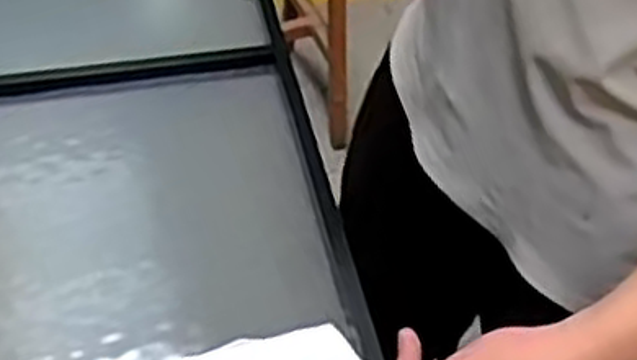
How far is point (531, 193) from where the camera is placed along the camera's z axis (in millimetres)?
839

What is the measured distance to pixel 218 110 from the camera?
2.816 feet

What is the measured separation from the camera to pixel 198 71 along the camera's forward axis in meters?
0.890

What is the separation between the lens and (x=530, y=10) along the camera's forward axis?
743 millimetres

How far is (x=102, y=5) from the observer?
1040mm

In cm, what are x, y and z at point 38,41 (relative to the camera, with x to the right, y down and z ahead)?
(-26.9, -13.3, 99.1)

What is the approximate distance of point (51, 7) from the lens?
1.011 metres

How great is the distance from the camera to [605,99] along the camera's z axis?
0.728m

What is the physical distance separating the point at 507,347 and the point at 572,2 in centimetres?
26.1

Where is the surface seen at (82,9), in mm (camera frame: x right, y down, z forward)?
(-235, -170, 1026)

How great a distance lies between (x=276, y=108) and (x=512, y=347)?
34.7cm

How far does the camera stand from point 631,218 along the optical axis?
78.3cm

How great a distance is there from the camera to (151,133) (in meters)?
0.834

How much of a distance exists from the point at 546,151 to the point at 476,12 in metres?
0.121

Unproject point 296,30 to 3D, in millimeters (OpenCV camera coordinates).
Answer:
(-49, -332, 2284)
